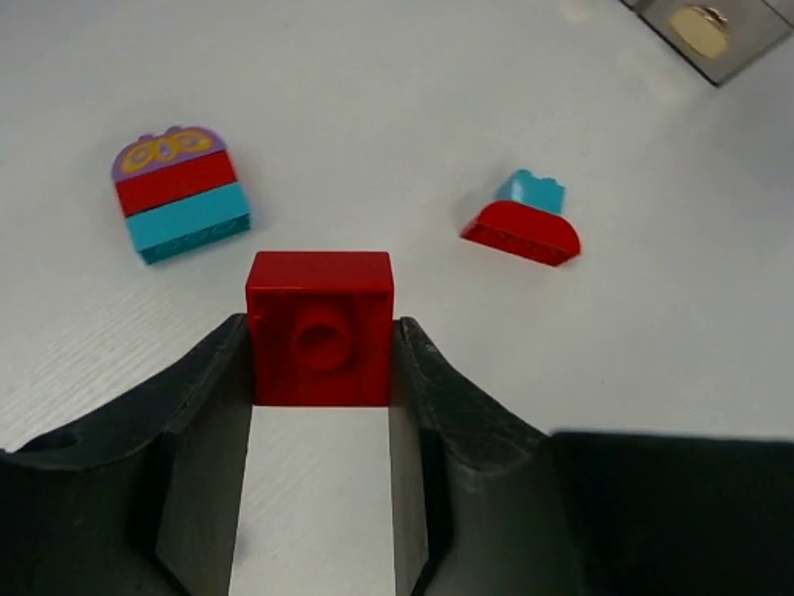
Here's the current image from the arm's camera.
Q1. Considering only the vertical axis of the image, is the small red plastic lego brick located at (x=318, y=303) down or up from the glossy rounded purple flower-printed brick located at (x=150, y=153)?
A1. Down.

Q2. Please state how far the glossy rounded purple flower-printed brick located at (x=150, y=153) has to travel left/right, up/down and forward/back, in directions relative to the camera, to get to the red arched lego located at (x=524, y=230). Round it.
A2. Right by 21 cm, down by 4 cm, forward by 2 cm.

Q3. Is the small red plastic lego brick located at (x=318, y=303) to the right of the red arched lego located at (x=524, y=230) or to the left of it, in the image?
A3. Left.

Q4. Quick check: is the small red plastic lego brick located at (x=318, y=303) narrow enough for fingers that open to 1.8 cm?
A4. Nope.

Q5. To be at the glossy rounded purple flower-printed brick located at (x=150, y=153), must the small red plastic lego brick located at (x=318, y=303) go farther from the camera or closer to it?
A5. Farther.

